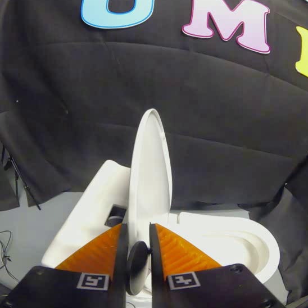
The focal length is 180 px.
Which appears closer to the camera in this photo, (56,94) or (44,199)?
(56,94)

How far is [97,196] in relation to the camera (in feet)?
1.248

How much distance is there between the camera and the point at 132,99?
0.677 meters

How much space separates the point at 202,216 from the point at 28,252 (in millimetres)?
945

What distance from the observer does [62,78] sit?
625mm

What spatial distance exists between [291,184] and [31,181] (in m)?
1.629

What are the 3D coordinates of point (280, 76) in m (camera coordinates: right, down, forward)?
(0.525, -0.354, 0.552)

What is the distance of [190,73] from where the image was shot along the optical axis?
600mm

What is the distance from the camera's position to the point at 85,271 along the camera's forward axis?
72mm

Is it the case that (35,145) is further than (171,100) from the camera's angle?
Yes

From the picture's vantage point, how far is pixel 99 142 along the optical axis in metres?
0.807

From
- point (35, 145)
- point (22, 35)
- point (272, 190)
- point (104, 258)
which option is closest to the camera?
point (104, 258)

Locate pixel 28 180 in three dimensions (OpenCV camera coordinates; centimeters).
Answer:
(-72.6, 18.3, 88.9)

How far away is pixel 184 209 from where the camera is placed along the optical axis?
1.048 m

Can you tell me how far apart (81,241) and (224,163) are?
0.725 metres

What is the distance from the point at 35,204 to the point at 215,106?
120.0cm

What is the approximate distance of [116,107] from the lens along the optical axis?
0.702 meters

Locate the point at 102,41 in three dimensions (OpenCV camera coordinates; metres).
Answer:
(-0.179, -0.476, 0.537)

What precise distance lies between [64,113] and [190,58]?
578 millimetres

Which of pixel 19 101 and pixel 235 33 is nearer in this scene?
pixel 235 33

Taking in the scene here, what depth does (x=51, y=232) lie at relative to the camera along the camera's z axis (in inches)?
33.47

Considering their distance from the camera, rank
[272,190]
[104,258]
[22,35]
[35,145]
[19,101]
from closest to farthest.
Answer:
1. [104,258]
2. [22,35]
3. [19,101]
4. [35,145]
5. [272,190]

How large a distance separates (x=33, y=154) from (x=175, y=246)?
0.996 metres
